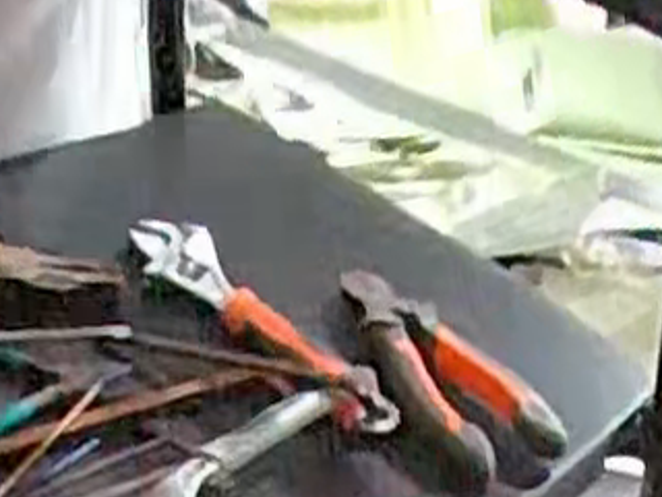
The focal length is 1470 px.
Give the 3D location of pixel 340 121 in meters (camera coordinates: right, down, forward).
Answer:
(0.007, -0.106, 1.242)

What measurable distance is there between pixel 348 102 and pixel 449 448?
1.988 feet

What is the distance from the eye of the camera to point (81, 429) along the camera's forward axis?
0.641 meters

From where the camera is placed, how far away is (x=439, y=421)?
66.4 cm

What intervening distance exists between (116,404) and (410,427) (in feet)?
0.438

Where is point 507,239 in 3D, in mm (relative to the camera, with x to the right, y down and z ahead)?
(133, -7, 1118)

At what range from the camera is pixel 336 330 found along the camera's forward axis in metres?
0.754

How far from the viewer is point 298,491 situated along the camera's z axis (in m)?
0.626

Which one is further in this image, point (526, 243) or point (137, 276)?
point (526, 243)

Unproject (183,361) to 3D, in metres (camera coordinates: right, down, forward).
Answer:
(-0.069, 0.052, 0.677)

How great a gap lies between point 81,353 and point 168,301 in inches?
2.55

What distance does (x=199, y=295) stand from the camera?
0.736 metres

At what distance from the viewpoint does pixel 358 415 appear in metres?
0.650

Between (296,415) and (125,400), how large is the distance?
0.290ft

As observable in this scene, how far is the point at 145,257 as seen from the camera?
747 mm

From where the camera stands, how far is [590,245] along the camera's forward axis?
1.131 metres

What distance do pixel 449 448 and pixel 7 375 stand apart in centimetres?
20.4

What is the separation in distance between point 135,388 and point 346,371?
0.107 metres

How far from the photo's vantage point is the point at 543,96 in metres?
1.112
